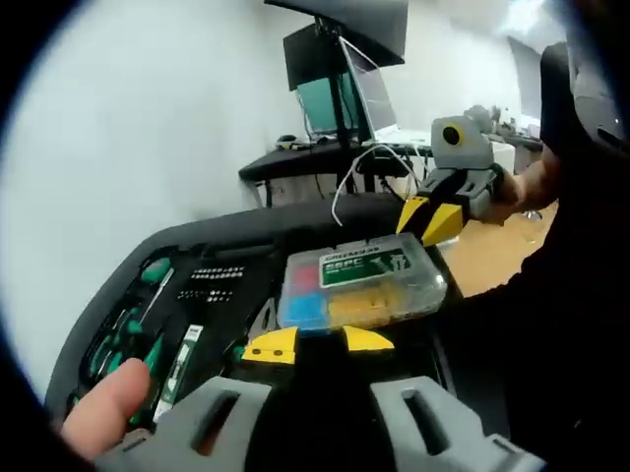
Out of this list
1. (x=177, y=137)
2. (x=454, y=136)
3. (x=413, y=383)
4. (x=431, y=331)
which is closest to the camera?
(x=413, y=383)

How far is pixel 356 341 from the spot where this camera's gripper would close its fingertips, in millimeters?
41

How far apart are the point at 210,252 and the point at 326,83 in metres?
0.805

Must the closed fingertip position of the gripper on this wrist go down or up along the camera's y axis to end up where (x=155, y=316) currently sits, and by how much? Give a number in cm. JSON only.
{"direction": "down", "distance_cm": 3.8}

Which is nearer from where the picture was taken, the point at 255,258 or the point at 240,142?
the point at 255,258

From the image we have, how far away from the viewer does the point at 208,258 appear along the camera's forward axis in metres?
0.249

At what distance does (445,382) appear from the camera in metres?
0.084

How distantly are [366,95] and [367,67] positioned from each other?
0.493 ft

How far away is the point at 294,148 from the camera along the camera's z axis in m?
1.262

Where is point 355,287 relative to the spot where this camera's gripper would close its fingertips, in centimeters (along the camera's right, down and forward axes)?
(2.7, -1.6, 0.8)

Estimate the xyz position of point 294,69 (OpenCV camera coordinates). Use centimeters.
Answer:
(-11.7, -79.3, 75.5)

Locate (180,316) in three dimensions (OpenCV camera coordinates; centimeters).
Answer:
(-13.9, 8.0, 16.3)

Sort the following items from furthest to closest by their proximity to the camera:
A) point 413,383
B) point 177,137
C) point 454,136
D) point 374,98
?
1. point 177,137
2. point 374,98
3. point 454,136
4. point 413,383

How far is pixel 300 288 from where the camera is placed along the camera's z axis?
14.4 centimetres

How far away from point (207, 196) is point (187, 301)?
2.454 ft

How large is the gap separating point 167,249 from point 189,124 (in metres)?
0.669

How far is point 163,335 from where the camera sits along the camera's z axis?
141 mm

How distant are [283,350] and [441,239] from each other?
0.492 ft

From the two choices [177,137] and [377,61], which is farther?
[177,137]

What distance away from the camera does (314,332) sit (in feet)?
0.370

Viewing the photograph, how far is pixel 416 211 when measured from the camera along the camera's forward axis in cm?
18.5

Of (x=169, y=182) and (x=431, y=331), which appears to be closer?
(x=431, y=331)

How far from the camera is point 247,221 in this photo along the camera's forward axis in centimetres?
36.0

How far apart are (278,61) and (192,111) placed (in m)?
1.576

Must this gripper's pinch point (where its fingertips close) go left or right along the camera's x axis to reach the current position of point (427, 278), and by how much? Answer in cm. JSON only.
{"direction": "right", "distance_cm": 7.3}

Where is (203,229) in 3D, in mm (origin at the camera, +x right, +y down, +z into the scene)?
(-237, -13, 379)

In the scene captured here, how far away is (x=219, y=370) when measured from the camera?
0.114m
